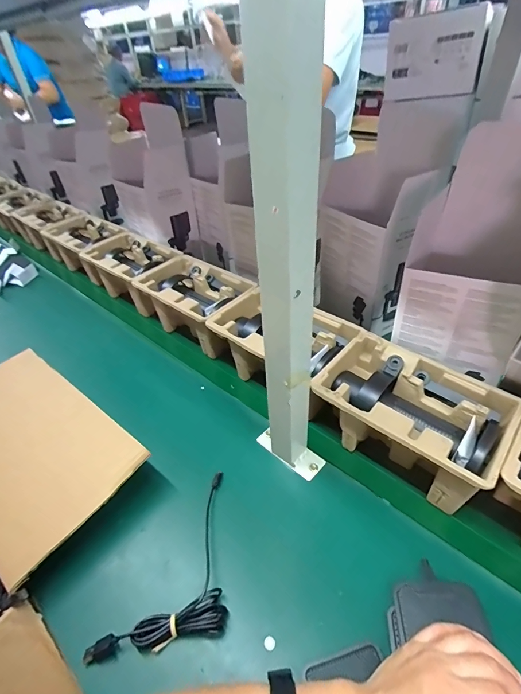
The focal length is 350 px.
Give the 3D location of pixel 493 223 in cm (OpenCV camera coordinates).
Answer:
(31.4, -16.6, 47.5)

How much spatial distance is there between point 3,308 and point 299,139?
0.979m

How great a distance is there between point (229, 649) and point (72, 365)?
0.572m

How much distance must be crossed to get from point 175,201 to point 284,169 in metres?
0.639

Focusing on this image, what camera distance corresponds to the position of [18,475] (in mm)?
676

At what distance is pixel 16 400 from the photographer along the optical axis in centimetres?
63.6

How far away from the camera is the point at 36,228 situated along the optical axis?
3.285 feet

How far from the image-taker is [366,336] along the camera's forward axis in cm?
53.0

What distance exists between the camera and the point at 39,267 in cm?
100.3

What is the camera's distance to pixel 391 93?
656 mm

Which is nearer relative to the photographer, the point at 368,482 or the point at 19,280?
the point at 368,482

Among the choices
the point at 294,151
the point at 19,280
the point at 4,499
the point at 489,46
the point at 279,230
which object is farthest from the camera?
the point at 19,280

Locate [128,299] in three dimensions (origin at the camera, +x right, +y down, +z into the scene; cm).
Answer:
(-32.0, -11.5, 85.3)

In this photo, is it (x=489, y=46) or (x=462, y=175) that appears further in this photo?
(x=489, y=46)

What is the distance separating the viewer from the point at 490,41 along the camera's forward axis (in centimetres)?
56.6

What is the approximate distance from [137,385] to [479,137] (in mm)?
622

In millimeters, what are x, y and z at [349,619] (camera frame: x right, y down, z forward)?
(91, 280, 363)

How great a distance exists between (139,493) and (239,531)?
5.58 inches

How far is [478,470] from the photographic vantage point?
392mm

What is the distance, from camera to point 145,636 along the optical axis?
1.143ft

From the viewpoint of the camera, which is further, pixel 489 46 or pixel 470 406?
pixel 489 46

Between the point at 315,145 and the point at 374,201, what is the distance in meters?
0.453

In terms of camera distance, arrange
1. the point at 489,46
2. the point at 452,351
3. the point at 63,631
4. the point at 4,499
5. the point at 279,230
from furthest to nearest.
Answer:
1. the point at 4,499
2. the point at 489,46
3. the point at 452,351
4. the point at 63,631
5. the point at 279,230
